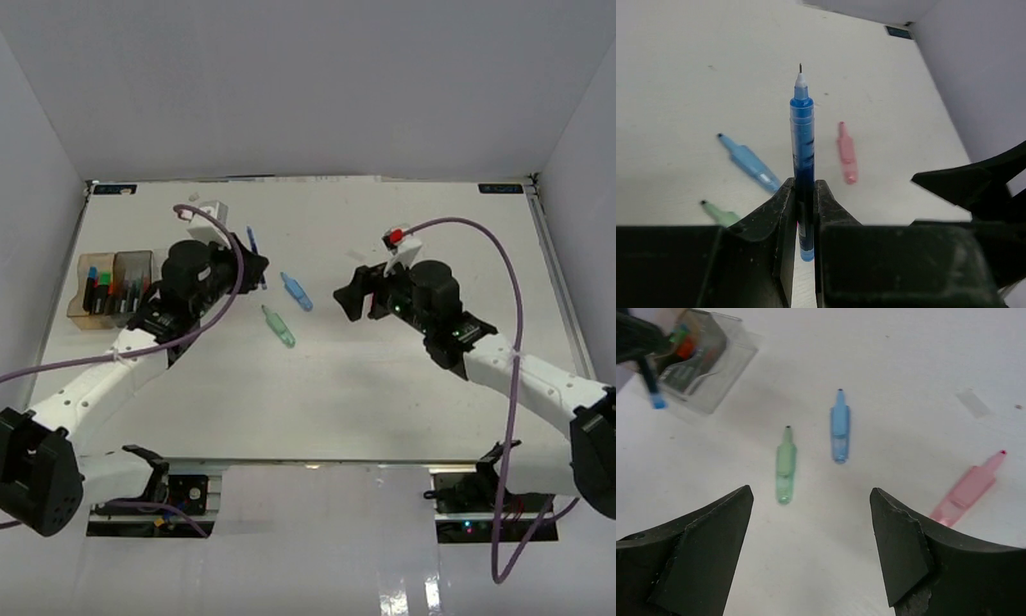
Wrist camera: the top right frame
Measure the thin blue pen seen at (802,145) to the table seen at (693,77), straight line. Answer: 33 cm
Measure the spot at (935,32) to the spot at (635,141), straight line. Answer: 79 cm
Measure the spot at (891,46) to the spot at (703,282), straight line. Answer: 72 cm
